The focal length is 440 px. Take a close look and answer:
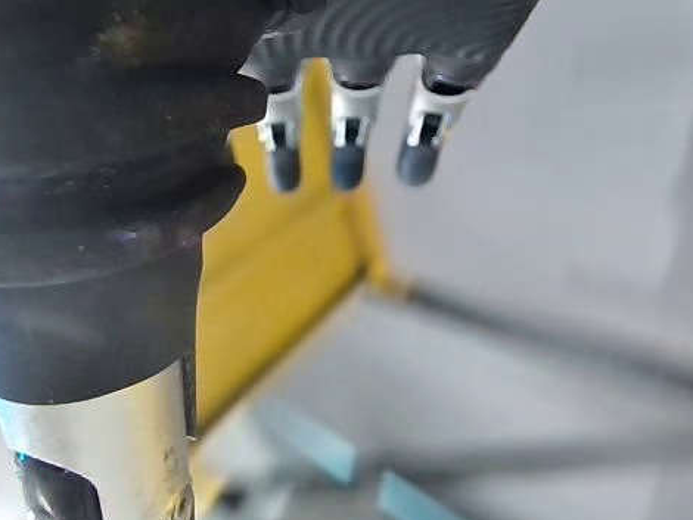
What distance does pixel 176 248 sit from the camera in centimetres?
5.8

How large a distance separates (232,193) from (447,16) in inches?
2.20

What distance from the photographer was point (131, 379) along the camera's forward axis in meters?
0.066

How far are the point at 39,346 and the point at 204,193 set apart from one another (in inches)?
1.23

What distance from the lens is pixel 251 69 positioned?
11.4 cm

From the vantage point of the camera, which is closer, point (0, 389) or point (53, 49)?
point (53, 49)

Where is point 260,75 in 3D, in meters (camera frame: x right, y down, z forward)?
(-0.024, -0.051, 0.118)

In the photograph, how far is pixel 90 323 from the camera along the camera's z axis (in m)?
0.058

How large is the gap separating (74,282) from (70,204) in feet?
0.035

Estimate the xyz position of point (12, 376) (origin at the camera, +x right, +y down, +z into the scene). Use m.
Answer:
(-0.048, 0.017, 0.059)

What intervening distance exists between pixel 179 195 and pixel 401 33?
60 millimetres

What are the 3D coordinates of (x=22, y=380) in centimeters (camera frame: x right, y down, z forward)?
(-4.7, 1.8, 6.0)

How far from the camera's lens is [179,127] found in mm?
50

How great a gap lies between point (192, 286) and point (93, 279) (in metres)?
0.016

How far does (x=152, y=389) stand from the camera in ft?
0.228

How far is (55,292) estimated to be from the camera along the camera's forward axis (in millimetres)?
54

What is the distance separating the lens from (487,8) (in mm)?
86

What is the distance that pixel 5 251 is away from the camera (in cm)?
4.7

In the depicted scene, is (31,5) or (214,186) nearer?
(31,5)
